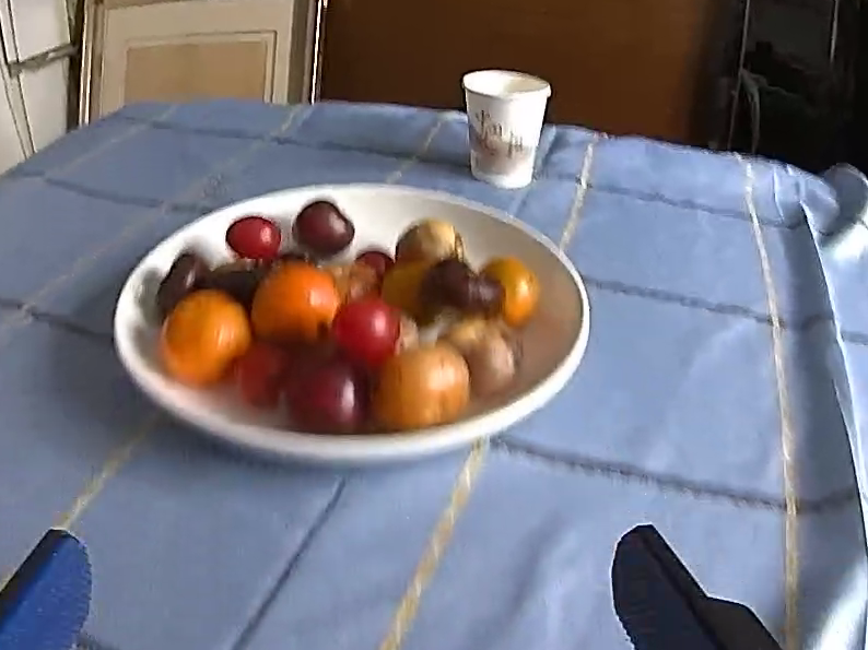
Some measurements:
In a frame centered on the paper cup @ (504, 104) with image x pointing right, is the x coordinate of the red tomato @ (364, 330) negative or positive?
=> negative
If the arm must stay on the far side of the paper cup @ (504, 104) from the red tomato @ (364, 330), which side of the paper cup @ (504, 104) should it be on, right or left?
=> right
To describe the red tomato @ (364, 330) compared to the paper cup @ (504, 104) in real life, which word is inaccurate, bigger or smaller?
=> bigger
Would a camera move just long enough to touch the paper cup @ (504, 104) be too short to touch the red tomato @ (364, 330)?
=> no
